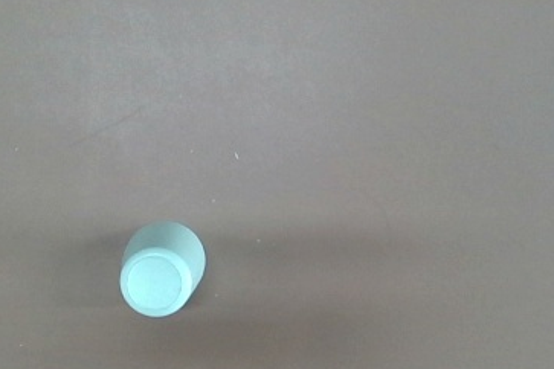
Grasp planning: width of the light blue cup? Answer in a sentence. The physical width of the light blue cup comes out to 6.3 cm.
